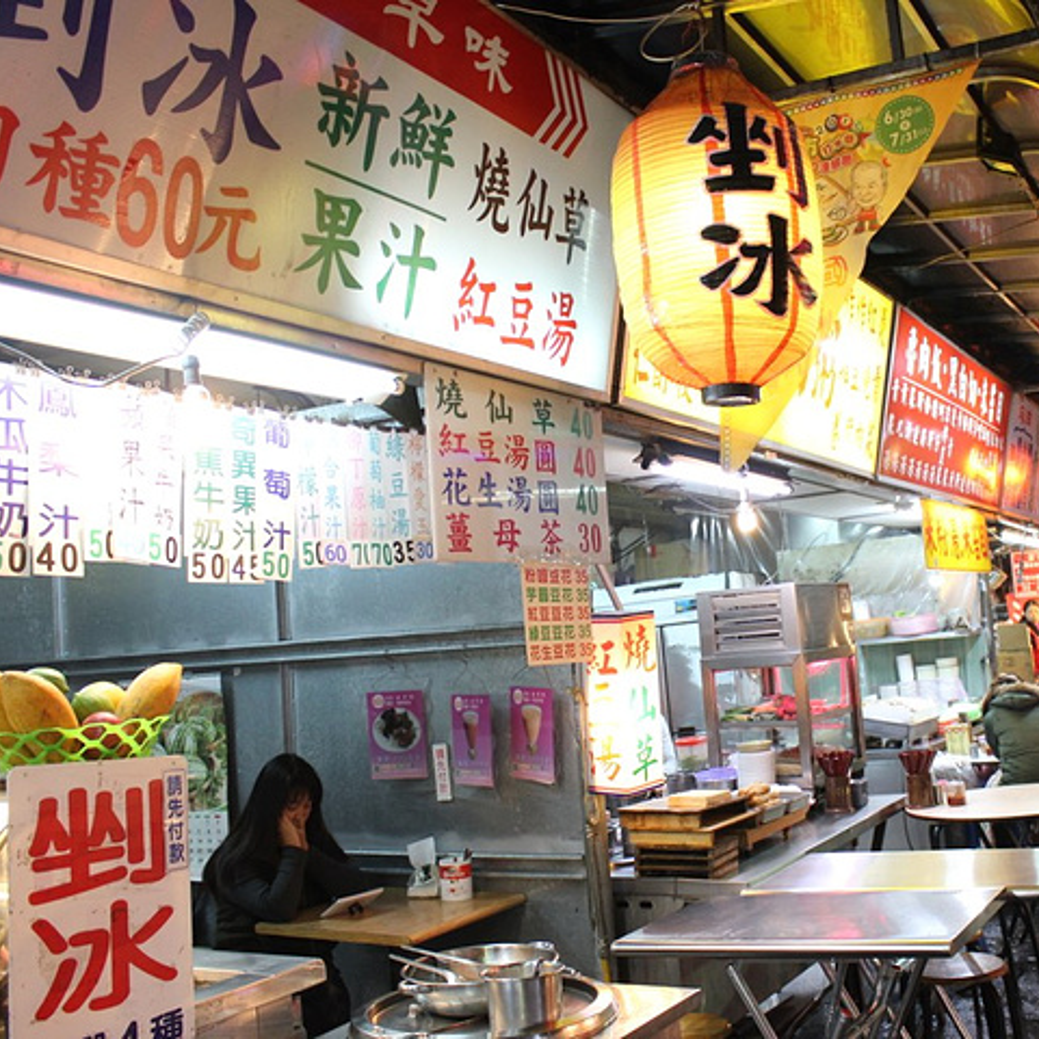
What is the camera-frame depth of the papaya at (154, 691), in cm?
322.9
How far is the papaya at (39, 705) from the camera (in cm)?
301.8
